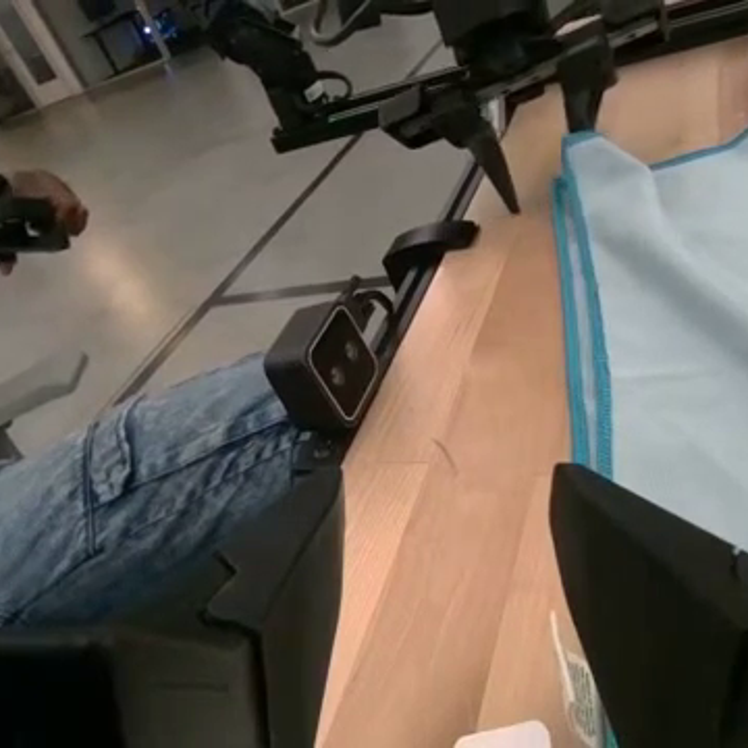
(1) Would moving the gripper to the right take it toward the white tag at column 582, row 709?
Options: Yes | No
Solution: Yes
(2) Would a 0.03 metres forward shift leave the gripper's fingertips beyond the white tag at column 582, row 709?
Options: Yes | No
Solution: No
